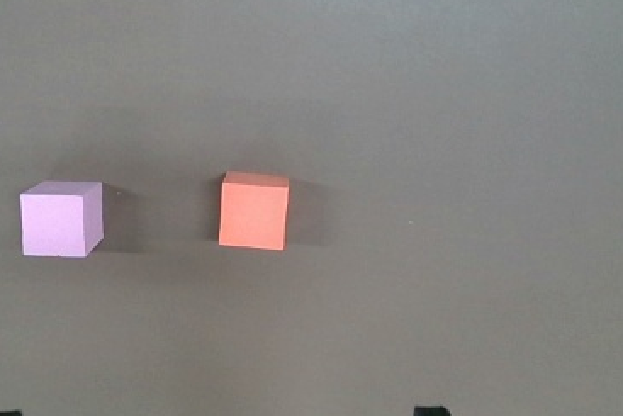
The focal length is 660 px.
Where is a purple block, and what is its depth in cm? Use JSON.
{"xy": [61, 211], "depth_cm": 61.0}
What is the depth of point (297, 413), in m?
0.713
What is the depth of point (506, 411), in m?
0.704
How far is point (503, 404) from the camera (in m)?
0.703
